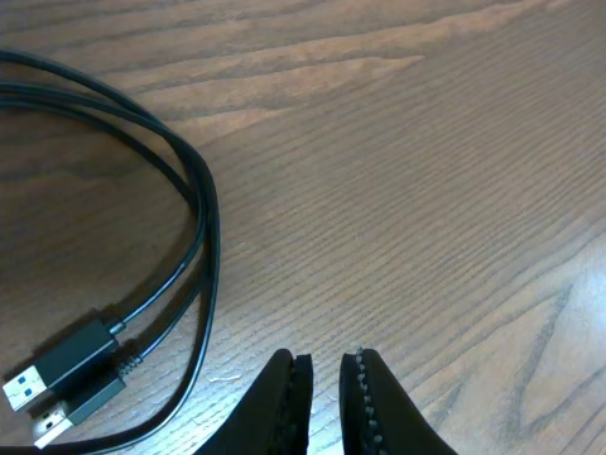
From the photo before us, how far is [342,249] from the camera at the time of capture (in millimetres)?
218

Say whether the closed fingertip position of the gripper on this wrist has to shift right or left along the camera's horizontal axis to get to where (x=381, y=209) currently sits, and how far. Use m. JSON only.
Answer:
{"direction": "right", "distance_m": 0.040}

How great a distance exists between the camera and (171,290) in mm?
187

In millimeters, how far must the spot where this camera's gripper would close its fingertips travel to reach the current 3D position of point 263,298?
107

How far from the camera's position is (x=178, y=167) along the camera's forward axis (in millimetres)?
197

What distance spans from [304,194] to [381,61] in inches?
3.97

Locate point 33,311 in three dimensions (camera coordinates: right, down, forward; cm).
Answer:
(-10.7, 3.4, 16.9)

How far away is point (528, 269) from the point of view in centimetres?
25.9

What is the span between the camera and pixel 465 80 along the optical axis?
26.7cm

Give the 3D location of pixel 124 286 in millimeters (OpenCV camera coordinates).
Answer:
(-77, 25, 181)

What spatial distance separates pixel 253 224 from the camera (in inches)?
8.04

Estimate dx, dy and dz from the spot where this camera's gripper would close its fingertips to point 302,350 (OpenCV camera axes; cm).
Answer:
(-0.5, 2.7, 10.7)

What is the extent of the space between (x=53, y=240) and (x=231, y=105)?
0.102m

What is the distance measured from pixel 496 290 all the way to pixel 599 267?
0.329 feet

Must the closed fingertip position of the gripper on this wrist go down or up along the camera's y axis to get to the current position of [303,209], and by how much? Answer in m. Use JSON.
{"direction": "up", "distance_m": 0.043}

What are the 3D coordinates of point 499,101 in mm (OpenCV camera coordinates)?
(136, -87, 274)

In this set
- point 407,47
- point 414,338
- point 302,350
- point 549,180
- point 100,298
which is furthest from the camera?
point 549,180

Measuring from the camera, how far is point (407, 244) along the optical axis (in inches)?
9.11

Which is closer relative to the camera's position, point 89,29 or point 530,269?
point 89,29

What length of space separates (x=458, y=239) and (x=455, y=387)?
8.5 centimetres

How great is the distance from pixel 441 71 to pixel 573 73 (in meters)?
0.132

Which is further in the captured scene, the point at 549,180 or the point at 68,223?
the point at 549,180

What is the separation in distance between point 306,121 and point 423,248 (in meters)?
0.098

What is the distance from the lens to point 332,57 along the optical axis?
0.236 meters

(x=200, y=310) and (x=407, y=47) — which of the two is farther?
(x=407, y=47)

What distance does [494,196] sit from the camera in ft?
0.850

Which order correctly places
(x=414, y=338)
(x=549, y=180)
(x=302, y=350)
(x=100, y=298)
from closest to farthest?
1. (x=100, y=298)
2. (x=302, y=350)
3. (x=414, y=338)
4. (x=549, y=180)
